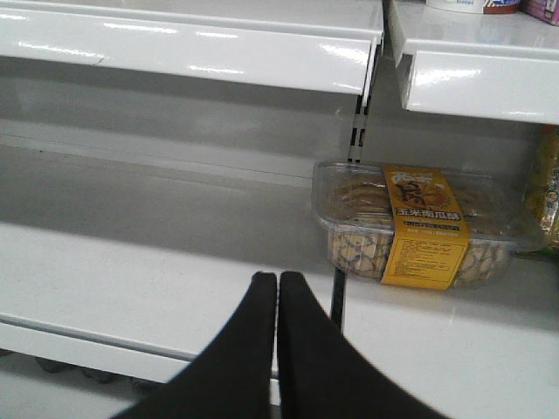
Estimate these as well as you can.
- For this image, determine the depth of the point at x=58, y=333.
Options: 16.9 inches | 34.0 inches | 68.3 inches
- 16.9 inches
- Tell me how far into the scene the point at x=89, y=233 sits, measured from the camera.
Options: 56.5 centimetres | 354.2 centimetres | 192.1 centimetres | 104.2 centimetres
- 56.5 centimetres
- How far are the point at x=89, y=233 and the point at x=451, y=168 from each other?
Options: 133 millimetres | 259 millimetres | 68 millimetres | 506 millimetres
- 506 millimetres
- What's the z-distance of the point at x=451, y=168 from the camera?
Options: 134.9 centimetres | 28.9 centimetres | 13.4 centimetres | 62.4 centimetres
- 62.4 centimetres
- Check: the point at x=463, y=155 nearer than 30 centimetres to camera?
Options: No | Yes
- No
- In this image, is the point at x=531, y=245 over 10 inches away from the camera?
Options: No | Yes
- Yes
